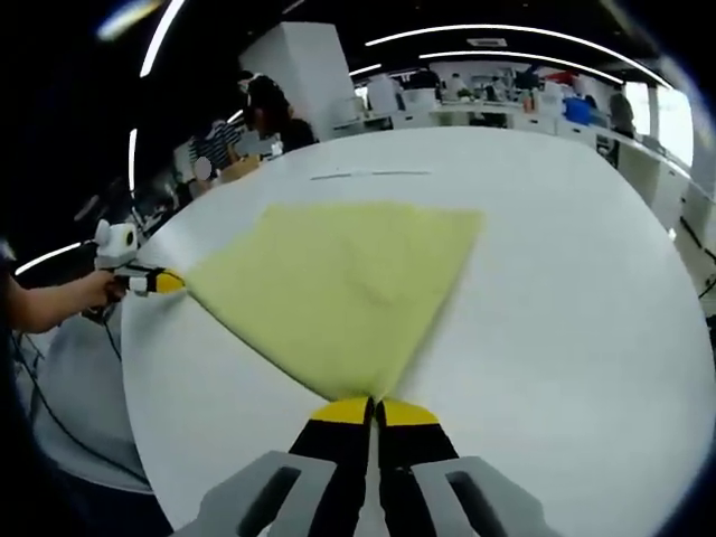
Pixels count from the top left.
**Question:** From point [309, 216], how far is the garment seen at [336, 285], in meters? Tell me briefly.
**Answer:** Roughly 0.18 meters.

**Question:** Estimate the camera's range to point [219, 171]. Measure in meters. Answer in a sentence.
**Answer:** The depth is 1.19 meters.

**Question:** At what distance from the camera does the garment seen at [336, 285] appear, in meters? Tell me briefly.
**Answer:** Close to 0.20 meters.

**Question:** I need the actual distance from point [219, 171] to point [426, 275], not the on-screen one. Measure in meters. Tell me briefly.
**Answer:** Around 1.61 meters.

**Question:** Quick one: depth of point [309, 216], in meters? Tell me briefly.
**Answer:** 0.33 meters.

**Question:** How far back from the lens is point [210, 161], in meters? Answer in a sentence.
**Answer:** It's about 1.41 meters away.

